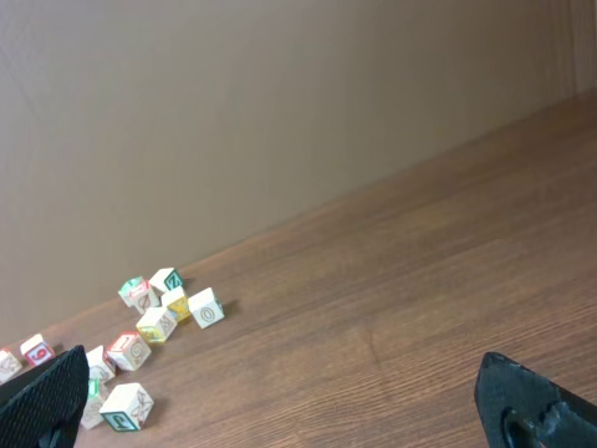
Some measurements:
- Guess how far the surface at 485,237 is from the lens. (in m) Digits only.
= 0.41
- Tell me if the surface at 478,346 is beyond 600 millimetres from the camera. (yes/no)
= No.
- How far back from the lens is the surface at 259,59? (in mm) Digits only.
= 545
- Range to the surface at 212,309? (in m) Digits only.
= 0.46
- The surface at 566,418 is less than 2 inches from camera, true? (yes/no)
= No.
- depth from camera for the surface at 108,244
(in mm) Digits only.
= 615
